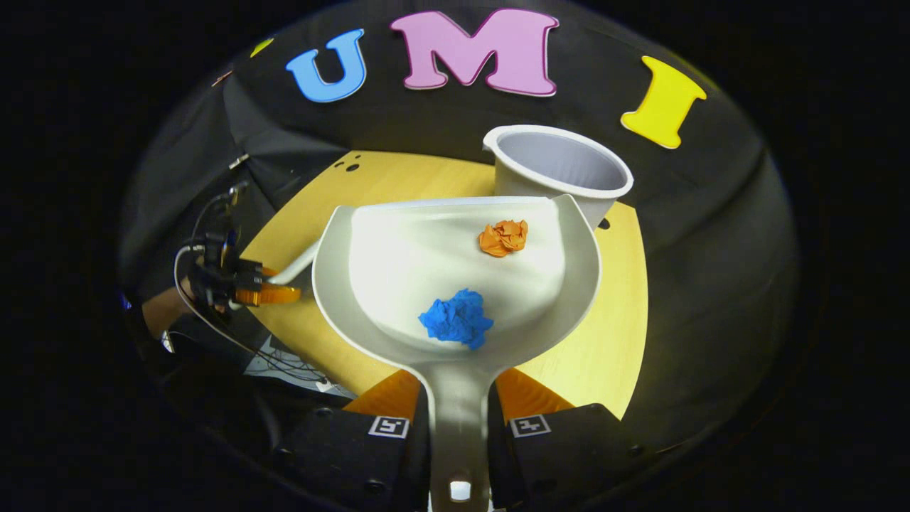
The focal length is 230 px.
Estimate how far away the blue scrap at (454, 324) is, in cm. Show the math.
Real size ≈ 4.1 cm
Edge pixels: (429, 336), (483, 312)
Size in the image = sqrt((483 - 429)^2 + (336 - 312)^2) = 59 px
Distance = focal length * real size / size in the image = 230 * 4.1 / 59 = 16.0 cm
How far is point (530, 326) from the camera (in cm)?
14.3
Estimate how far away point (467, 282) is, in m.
0.165
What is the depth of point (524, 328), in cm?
14.4
